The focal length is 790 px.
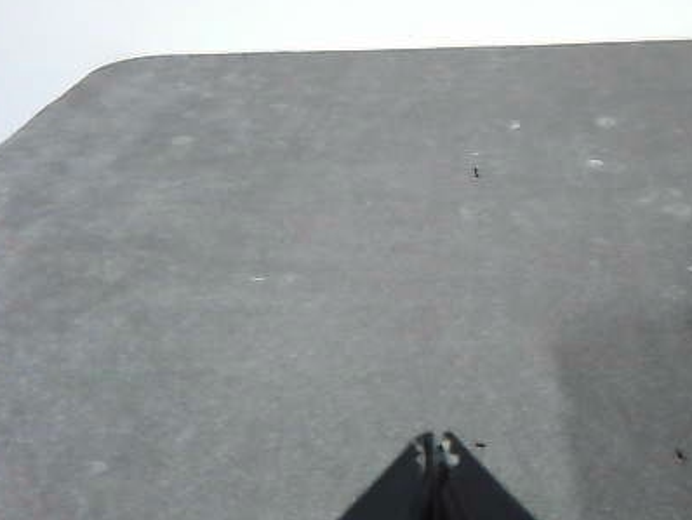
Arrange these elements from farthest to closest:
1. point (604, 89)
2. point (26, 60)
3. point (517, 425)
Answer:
1. point (26, 60)
2. point (604, 89)
3. point (517, 425)

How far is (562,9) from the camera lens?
0.711 m

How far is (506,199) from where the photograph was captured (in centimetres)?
46.5

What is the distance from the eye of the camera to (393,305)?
1.242 ft

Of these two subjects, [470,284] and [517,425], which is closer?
[517,425]

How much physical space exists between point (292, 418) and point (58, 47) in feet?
1.920

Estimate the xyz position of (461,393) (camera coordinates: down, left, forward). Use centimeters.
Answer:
(5.5, -4.7, 31.7)

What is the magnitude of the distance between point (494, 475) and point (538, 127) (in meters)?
0.339

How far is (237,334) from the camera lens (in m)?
0.371

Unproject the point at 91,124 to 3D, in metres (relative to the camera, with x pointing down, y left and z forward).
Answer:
(-0.102, 0.191, 0.635)

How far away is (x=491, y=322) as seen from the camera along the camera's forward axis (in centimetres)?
35.9

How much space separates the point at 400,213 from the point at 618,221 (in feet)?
0.407

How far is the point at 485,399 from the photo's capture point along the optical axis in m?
0.313

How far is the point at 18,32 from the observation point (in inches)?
30.66

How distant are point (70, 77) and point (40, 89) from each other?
3.3 cm

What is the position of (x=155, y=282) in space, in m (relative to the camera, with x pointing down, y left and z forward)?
(0.012, 0.096, 0.418)

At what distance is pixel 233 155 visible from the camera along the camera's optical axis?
55.6 centimetres

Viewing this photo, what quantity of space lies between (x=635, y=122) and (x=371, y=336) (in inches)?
11.89

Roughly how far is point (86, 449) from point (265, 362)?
0.078 meters

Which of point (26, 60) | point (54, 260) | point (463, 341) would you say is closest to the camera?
point (463, 341)

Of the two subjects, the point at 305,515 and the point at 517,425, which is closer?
the point at 305,515

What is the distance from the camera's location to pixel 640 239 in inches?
16.14

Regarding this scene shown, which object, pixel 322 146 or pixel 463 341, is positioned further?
pixel 322 146
